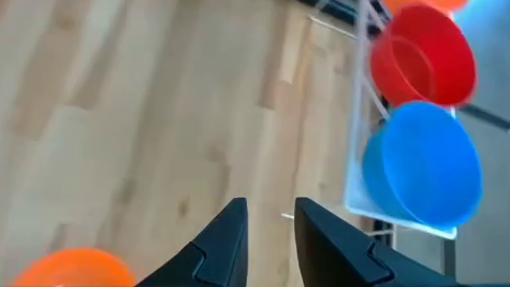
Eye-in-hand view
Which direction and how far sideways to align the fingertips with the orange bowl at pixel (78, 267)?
Probably 17.7 cm left.
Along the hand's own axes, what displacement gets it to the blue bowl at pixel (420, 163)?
It's 17.4 cm right, 8.0 cm down and 24.7 cm forward.
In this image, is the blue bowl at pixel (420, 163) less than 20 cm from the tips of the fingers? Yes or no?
no
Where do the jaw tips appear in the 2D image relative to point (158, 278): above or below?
The jaw tips appear above point (158, 278) in the 2D image.
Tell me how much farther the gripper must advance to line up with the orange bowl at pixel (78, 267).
Around 19.1 cm to go.
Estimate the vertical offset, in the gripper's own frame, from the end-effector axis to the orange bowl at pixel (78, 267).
I'd say 16.9 cm down.
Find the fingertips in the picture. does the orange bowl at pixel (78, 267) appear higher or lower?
The orange bowl at pixel (78, 267) is lower in the picture.
